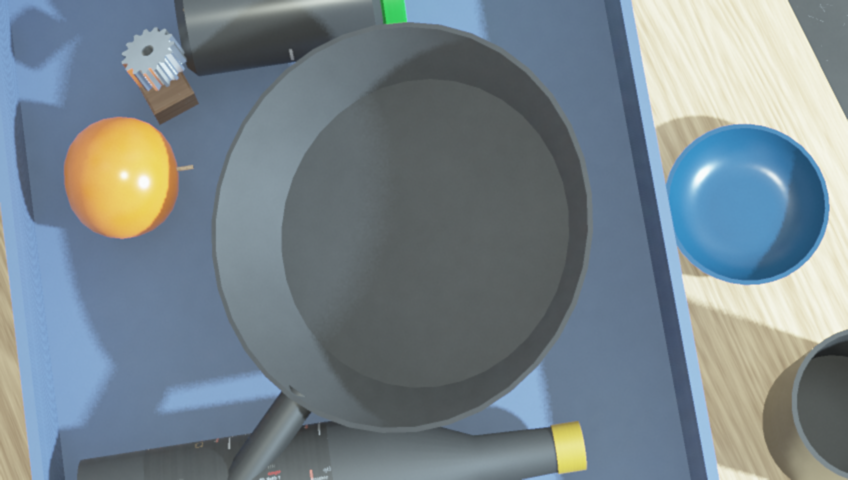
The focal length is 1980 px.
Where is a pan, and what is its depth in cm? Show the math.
Pixel: (398, 232)
Edge pixels: (388, 24), (415, 431)
Span in the image = √((415 - 388)² + (431 - 24)²) = 408 px
Real span ≈ 23.9 cm
Depth = focal length × real span / span in the image = 1980 × 23.9 / 408 = 116.0 cm
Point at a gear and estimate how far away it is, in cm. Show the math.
Pixel: (153, 59)
Edge pixels: (135, 35), (170, 80)
Span in the image = √((170 - 135)² + (80 - 35)²) = 57 px
Real span ≈ 3.7 cm
Depth = focal length × real span / span in the image = 1980 × 3.7 / 57 = 128.5 cm
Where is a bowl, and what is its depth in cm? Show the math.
Pixel: (747, 204)
Edge pixels: (735, 124), (764, 283)
Span in the image = √((764 - 735)² + (283 - 124)²) = 162 px
Real span ≈ 10.4 cm
Depth = focal length × real span / span in the image = 1980 × 10.4 / 162 = 127.1 cm
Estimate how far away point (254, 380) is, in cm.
124.8
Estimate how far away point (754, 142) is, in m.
1.27
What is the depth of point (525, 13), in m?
1.29
